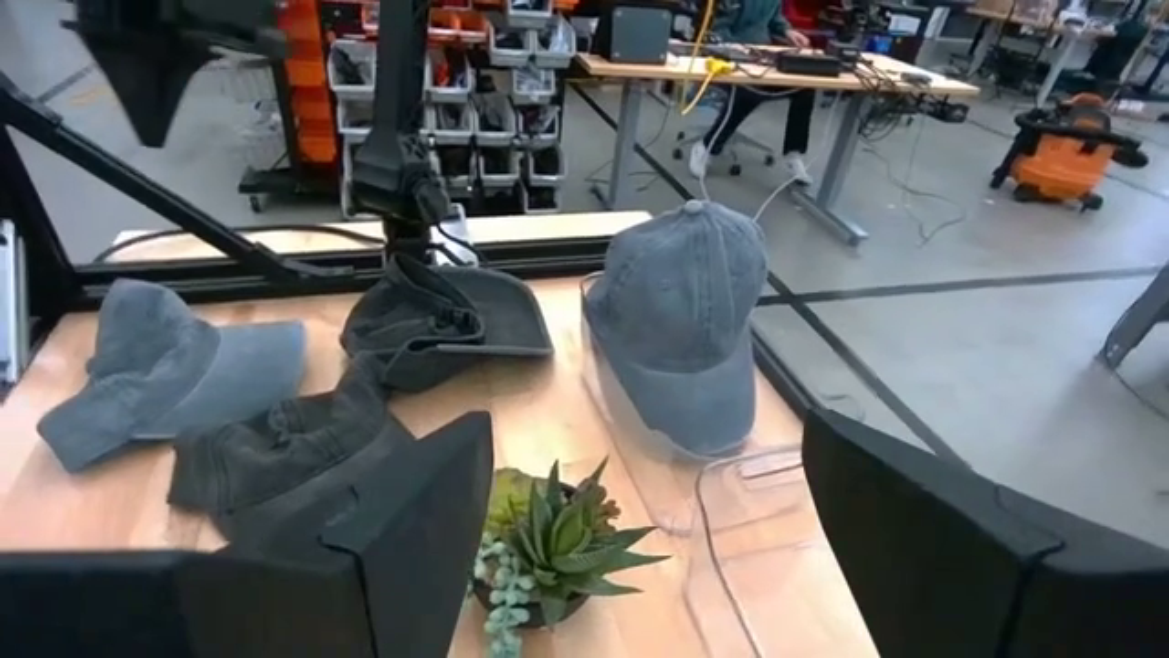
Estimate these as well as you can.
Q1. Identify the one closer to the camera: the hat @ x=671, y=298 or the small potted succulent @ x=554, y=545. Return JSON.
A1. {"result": "small potted succulent"}

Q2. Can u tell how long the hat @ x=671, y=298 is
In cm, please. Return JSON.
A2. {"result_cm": 20.3}

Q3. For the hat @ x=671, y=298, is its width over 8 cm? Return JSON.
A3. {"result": true}

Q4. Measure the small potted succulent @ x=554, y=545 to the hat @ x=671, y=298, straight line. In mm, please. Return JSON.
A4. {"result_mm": 212}

